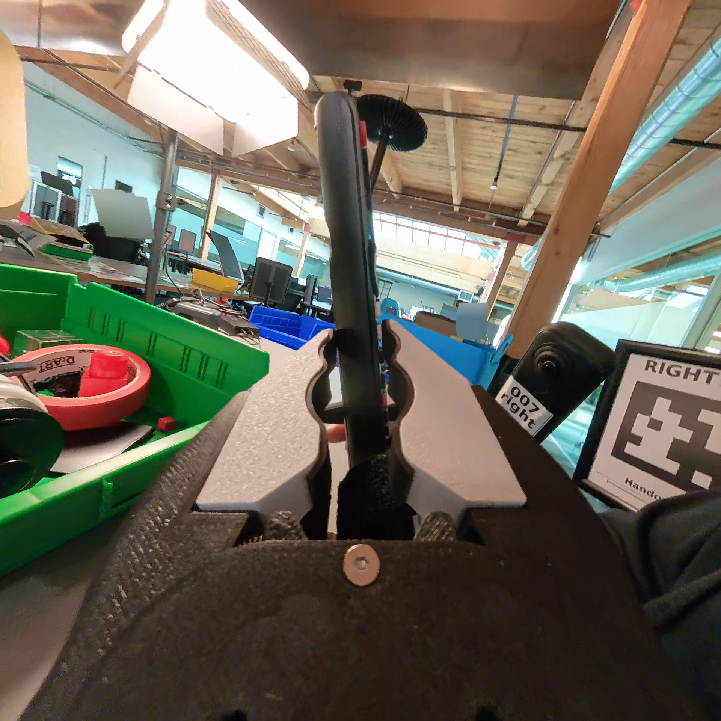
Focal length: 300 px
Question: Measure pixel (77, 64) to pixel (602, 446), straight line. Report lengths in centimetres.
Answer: Around 729.4 centimetres, point to point.

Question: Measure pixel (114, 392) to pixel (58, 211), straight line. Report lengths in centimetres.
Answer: Around 394.8 centimetres, point to point.

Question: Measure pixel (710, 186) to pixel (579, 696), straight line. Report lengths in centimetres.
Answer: Around 428.3 centimetres, point to point.

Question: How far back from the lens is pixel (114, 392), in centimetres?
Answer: 25.9 centimetres or so.

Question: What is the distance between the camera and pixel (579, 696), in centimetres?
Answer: It's about 3.8 centimetres away.

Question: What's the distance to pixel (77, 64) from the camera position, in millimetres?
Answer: I'd say 4304 millimetres.

